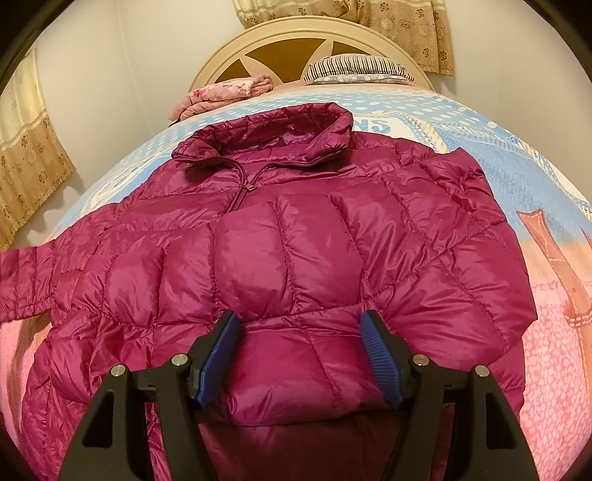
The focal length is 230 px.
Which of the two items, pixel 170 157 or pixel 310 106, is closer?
pixel 310 106

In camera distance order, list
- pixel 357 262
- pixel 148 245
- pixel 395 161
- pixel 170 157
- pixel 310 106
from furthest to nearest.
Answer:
pixel 170 157 → pixel 310 106 → pixel 395 161 → pixel 148 245 → pixel 357 262

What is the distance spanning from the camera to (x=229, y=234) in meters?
0.140

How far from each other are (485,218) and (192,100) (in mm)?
1361

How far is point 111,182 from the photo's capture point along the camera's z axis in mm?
477

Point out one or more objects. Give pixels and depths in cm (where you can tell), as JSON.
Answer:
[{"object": "folded pink blanket", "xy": [226, 93], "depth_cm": 90.9}, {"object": "striped pillow", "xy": [355, 69], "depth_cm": 90.4}, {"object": "cream arched headboard", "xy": [296, 48]}]

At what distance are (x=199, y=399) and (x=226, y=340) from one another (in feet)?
0.117

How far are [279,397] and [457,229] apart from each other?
13.6 cm

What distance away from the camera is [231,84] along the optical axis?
902mm

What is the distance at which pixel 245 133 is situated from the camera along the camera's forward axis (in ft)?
0.941

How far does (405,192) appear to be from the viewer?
0.493 feet

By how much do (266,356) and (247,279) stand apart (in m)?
0.044

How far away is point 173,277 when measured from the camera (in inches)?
5.24

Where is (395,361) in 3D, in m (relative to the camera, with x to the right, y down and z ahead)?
(0.034, 0.038, 0.069)

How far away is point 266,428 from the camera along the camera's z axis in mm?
76

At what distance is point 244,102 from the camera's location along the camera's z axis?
0.848 meters

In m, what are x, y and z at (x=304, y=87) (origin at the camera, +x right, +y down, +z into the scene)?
(0.030, -0.881, 0.961)

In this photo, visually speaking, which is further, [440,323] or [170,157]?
[170,157]
